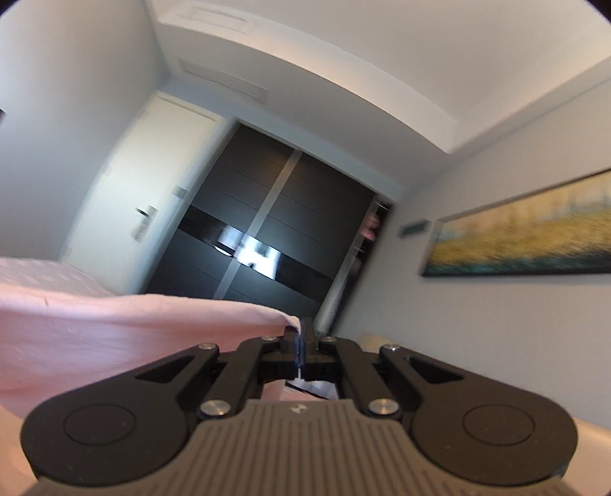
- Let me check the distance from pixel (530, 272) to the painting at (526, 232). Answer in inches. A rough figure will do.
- 8 inches
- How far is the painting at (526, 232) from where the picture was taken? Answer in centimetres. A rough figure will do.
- 94 centimetres
